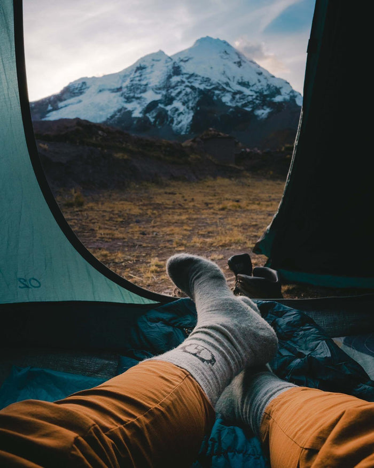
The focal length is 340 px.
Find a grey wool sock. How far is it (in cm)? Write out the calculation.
Position in the image: (217, 328)
Edges: (192, 255), (234, 376)
Size in pixels = √((234 - 192)² + (376 - 255)²) = 128 px
True size ≈ 22.0 cm
Depth = focal length × true size / size in pixels = 340 × 22.0 / 128 = 58.4 cm
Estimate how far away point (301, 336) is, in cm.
69.7
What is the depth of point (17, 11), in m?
0.622
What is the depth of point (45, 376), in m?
0.680
